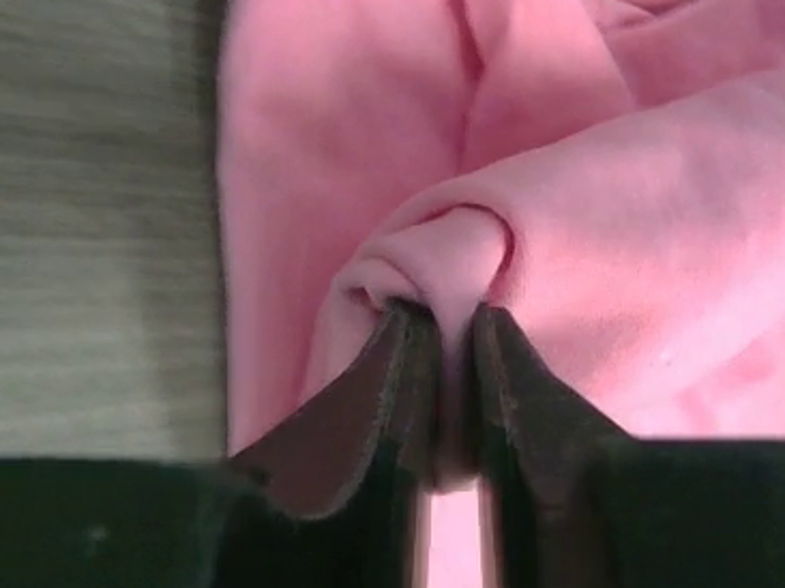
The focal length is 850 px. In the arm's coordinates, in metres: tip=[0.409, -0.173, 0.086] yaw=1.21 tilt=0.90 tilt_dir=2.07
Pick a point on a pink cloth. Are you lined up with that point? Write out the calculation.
Pink cloth: pixel (646, 166)
Where the gripper would land if it went straight down: (280, 241)
Offset right in the image: about 0.056 m
Offset up in the image: about 0.019 m
Image right, in the arm's axes = (cos(yaw), sin(yaw)) = (cos(1.21), sin(1.21)) = (0.353, 0.936)
Image up, in the arm's axes = (-sin(yaw), cos(yaw)) = (-0.936, 0.353)
Move = offset right * image right + offset up * image up = 0.056 * (0.353, 0.936) + 0.019 * (-0.936, 0.353) = (0.002, 0.059) m
New position = tip + move = (0.409, -0.173) + (0.002, 0.059) = (0.411, -0.114) m
Distance to move = sqrt(0.002^2 + 0.059^2) = 0.059 m
Lined up (within 0.02 m)? 0.059 >= 0.02, so no
